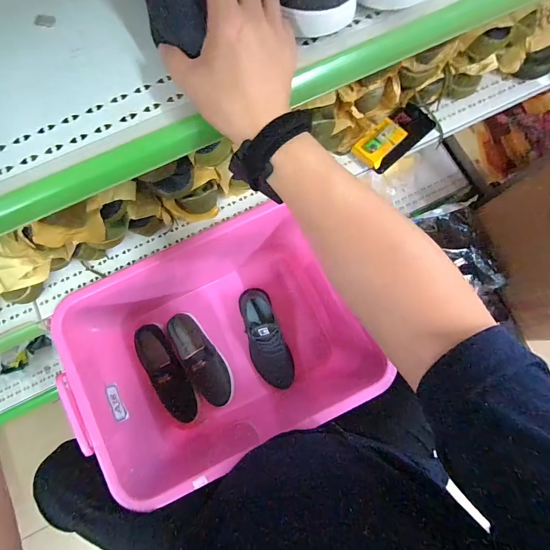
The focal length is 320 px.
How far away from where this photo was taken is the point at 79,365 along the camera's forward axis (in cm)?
54.6

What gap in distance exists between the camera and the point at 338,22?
327 millimetres

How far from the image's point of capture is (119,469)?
52.1 cm

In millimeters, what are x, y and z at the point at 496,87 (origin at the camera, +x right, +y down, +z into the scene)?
(461, -393, 733)

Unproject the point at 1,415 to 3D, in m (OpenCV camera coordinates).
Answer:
(-0.778, 0.399, 0.839)

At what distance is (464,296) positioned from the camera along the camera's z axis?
26.8 cm

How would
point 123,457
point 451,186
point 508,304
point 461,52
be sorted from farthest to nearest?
point 451,186, point 508,304, point 461,52, point 123,457

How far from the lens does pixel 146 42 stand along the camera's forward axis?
32.8 centimetres

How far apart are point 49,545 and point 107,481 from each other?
2.137 feet

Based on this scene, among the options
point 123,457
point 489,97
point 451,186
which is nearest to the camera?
point 123,457

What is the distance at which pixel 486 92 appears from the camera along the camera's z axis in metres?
0.73

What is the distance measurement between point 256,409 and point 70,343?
46.1 cm

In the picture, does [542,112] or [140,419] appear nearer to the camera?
[140,419]

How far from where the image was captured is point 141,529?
0.47 m

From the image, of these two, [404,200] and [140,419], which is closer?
[140,419]

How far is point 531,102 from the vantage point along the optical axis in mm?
1147

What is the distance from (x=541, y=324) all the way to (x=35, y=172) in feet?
3.77

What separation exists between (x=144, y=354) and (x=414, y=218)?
0.88 m

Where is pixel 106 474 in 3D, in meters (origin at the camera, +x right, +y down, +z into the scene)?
(-0.281, 0.329, 0.501)

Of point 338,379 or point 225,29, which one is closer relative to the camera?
point 225,29

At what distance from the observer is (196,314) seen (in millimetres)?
852

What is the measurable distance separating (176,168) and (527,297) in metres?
0.97

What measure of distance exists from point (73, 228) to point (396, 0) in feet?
1.57
